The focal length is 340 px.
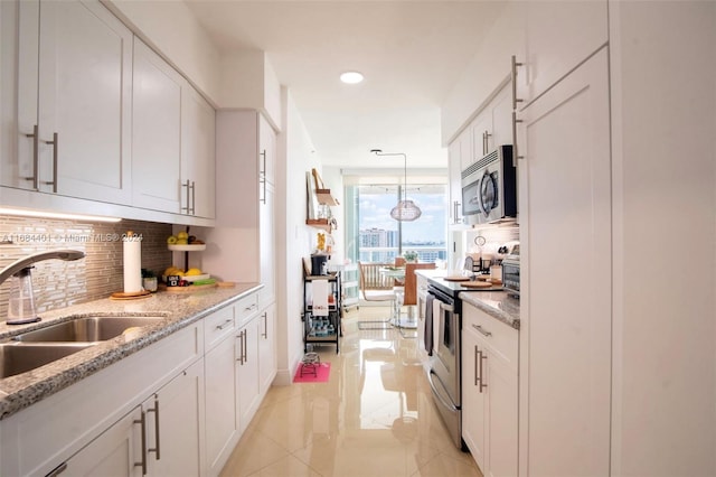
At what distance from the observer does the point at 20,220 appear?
1359 millimetres

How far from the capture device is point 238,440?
6.53ft

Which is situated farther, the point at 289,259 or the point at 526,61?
the point at 289,259

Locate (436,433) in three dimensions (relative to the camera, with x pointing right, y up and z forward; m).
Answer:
(0.51, -1.25, 2.15)

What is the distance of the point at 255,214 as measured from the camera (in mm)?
2438

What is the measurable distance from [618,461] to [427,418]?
1.68m

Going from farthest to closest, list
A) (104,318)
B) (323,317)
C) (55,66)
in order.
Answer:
(323,317), (104,318), (55,66)

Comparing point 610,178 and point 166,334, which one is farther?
point 166,334

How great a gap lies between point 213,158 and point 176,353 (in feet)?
5.14

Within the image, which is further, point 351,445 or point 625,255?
point 351,445

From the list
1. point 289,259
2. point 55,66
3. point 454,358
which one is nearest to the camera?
point 55,66

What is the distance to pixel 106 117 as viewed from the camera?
4.54ft

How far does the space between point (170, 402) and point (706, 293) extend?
161cm

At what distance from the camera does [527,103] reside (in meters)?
1.27

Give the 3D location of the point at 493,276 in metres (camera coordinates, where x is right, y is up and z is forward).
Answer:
(1.02, -0.28, 2.52)

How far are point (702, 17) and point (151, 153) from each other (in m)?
2.03

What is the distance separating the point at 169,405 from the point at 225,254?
4.39ft

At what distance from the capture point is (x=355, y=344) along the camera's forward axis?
159 inches

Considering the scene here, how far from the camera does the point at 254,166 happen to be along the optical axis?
8.03ft

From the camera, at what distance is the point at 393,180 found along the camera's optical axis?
6.46 meters

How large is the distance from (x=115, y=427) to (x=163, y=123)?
1471 mm

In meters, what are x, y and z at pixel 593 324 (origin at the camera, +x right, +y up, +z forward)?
(0.64, -0.23, 0.91)

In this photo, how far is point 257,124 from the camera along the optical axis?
247cm
